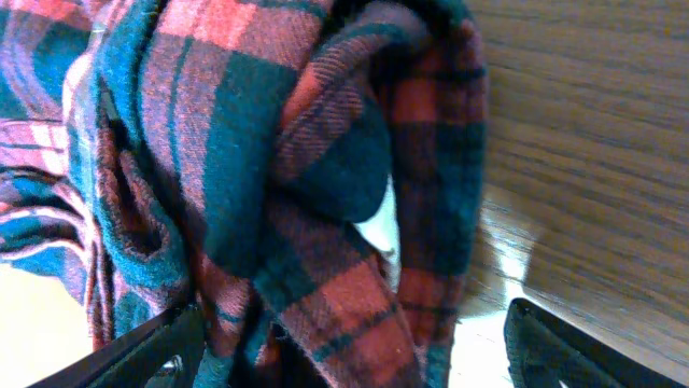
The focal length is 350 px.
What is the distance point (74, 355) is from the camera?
0.288 m

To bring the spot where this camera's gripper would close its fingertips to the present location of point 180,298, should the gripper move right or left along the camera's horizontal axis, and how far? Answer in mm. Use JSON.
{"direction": "left", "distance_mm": 41}

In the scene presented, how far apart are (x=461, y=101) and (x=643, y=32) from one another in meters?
0.045

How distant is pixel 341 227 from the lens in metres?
0.086

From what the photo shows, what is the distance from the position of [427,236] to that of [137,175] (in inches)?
3.34

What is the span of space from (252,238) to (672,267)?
0.346ft

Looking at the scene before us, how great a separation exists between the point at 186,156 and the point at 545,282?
10.5 centimetres

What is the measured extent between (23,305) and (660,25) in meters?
0.485

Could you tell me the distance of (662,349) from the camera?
3.61 inches

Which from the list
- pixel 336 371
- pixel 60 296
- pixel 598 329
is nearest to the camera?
pixel 336 371

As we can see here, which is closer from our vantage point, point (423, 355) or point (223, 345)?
point (223, 345)

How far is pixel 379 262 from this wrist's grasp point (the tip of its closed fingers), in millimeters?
19

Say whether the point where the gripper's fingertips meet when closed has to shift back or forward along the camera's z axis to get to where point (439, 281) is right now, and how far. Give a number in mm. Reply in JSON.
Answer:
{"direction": "forward", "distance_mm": 19}

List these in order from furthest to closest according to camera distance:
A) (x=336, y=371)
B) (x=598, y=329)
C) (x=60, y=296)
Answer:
(x=60, y=296) → (x=598, y=329) → (x=336, y=371)

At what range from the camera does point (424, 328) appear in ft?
0.385

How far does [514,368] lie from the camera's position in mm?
85

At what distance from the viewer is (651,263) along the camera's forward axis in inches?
3.56

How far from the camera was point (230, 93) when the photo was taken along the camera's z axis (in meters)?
0.077

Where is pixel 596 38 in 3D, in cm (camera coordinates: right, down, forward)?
(6.5, -4.1, 9.0)

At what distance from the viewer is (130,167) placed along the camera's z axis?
0.090 m

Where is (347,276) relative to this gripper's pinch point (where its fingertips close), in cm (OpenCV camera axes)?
(0.1, -1.4, -1.2)

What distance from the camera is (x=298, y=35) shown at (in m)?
0.074

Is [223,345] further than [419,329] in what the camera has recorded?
No

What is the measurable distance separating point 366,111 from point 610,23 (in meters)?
0.068

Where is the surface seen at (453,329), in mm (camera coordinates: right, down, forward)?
(36, 46, 118)

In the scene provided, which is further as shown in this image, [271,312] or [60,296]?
[60,296]

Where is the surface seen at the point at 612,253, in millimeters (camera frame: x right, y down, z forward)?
(72, 16, 94)
